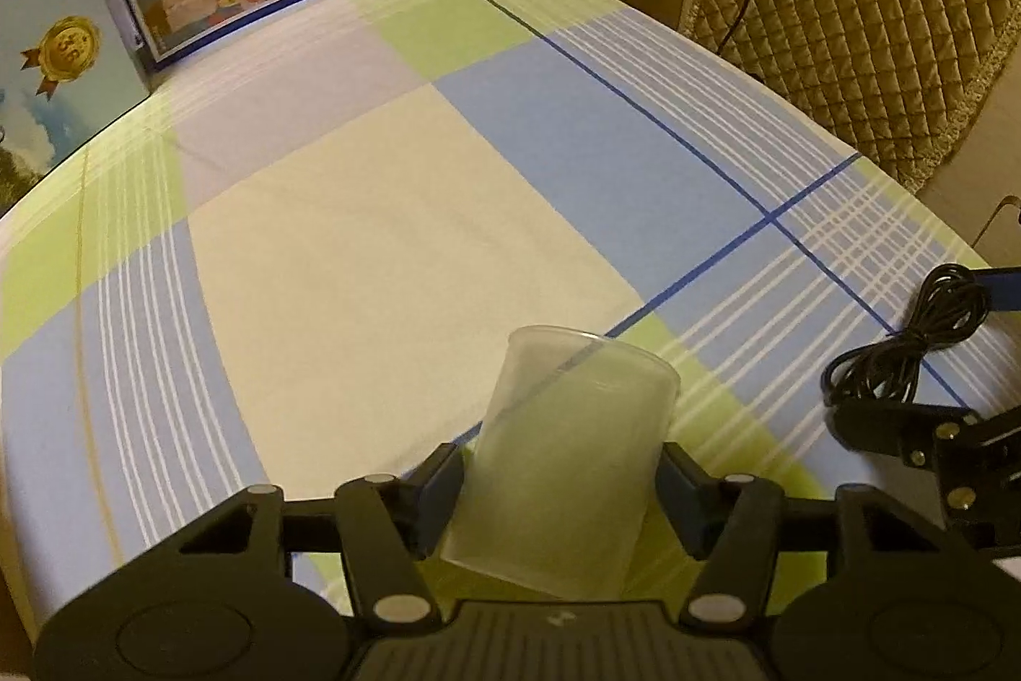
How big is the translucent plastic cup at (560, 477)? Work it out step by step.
Actual size ≈ 6.9 cm
Endpoints: (526, 587), (605, 339)
Size in the image = sqrt((605 - 526)^2 + (587 - 339)^2) = 260 px
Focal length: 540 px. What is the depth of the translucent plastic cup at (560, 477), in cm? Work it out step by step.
Depth = focal length * actual size / size in the image = 540 * 6.9 / 260 = 14.3 cm
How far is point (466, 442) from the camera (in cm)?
16.3
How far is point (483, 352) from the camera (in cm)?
18.0
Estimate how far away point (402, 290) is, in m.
0.191
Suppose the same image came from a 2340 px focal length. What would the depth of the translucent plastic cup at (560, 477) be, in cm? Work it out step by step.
Depth = focal length * actual size / size in the image = 2340 * 6.9 / 260 = 62.1 cm
